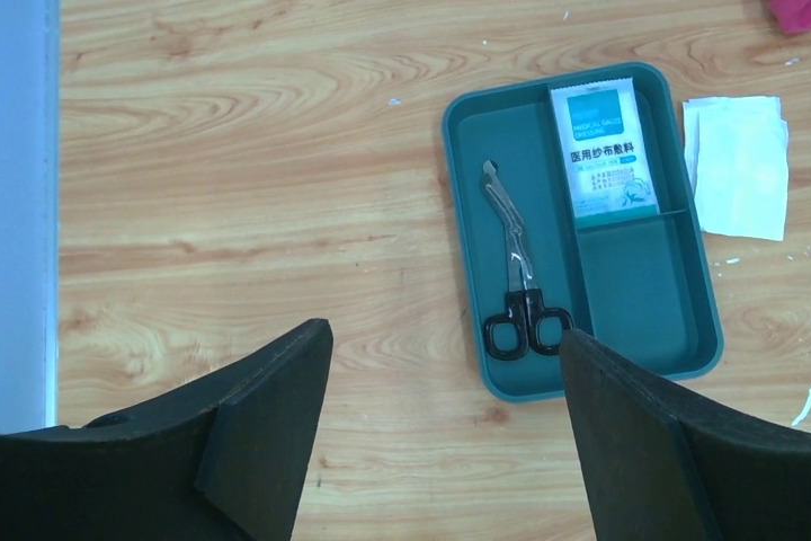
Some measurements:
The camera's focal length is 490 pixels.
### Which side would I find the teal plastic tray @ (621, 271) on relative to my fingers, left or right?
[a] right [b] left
a

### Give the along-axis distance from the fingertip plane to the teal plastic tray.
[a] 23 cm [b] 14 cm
b

